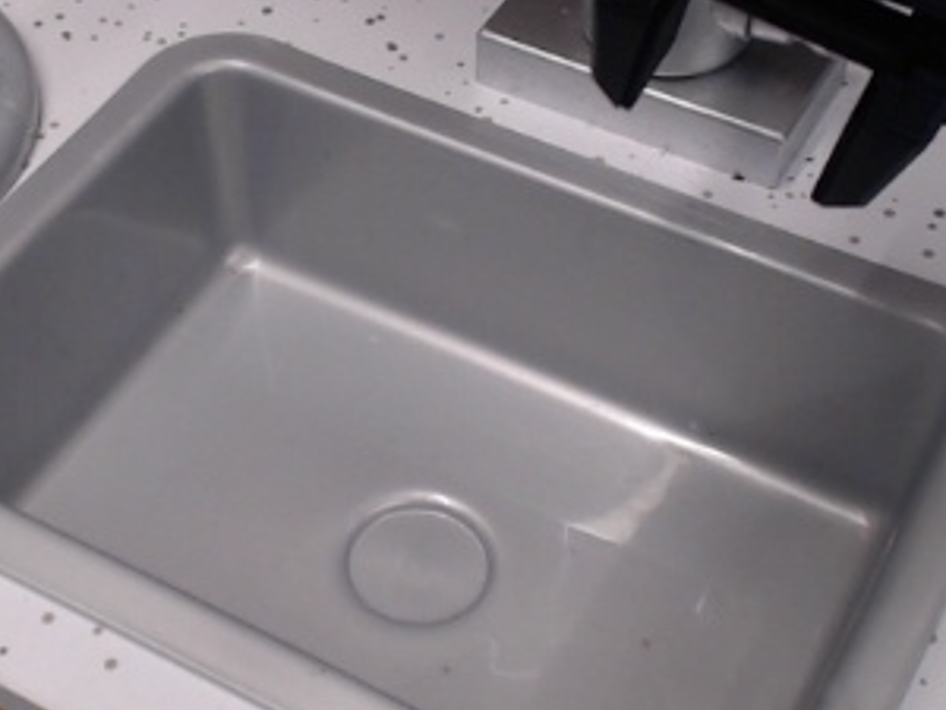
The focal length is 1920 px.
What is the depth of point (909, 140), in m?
0.406
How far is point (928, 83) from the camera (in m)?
0.394
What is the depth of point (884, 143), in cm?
41.0
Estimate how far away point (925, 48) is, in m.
0.397
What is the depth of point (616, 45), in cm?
42.9
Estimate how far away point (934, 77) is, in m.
0.393
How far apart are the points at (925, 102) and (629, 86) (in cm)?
7.0
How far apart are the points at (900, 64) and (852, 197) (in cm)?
4.0
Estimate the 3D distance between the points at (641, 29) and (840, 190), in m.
0.058
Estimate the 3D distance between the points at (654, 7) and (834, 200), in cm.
6.2
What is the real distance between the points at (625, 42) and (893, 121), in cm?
6.1
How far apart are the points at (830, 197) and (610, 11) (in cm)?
6.6
